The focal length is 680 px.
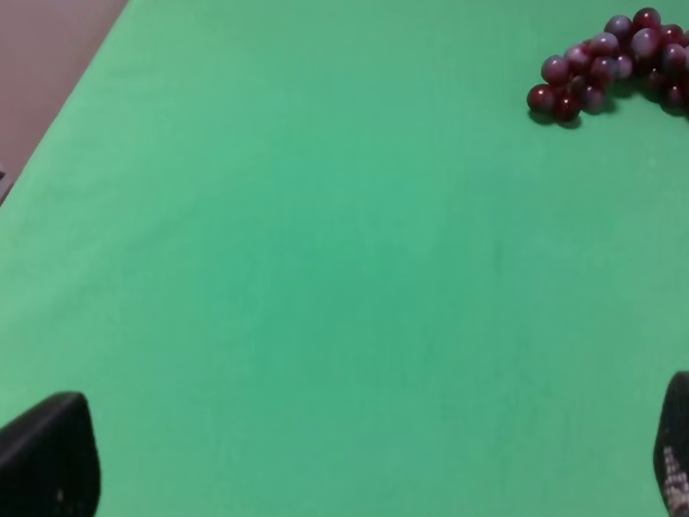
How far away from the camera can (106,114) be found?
446mm

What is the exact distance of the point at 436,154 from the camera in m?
0.442

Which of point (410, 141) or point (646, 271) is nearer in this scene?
point (646, 271)

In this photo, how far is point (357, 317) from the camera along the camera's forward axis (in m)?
0.376

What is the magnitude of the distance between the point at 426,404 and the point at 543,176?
0.175m

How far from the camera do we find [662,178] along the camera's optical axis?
0.439m

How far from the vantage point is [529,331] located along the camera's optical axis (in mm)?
377

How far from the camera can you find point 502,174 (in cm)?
43.5

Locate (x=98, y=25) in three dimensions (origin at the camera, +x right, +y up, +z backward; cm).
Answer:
(-20.2, 19.1, -56.7)

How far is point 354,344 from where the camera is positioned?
1.206 ft

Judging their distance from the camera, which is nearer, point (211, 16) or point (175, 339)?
point (175, 339)

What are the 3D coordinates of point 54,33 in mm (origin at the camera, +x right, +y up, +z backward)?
(-240, 187, -573)

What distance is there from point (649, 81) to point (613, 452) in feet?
1.396

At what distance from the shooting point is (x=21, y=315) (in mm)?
368

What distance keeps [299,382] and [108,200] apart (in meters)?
0.164

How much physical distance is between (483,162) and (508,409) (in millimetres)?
166

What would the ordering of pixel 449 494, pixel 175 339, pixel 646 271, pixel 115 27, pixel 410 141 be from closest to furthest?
pixel 449 494 < pixel 175 339 < pixel 646 271 < pixel 410 141 < pixel 115 27

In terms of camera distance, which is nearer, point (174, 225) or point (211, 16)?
point (174, 225)

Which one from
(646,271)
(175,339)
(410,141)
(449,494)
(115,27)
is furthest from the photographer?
(115,27)

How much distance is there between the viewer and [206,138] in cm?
44.0

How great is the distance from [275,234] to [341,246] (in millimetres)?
40

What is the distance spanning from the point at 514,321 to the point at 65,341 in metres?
0.243

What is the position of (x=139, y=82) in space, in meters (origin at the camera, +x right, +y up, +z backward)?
(-0.138, 0.118, -0.463)
